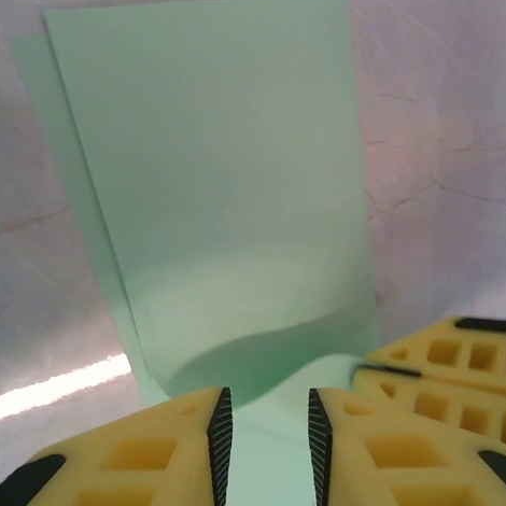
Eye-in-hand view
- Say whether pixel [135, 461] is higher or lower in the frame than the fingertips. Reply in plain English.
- In the frame, pixel [135, 461] appears lower than the fingertips.
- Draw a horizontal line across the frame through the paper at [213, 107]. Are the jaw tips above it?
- No.
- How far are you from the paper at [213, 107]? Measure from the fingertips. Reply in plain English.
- From the fingertips, the distance to the paper at [213, 107] comes to 0.082 m.
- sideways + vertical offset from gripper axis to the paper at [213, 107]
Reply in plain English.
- Aligning the claw with the paper at [213, 107] in the end effector's frame takes 0.016 m to the left and 0.056 m up.
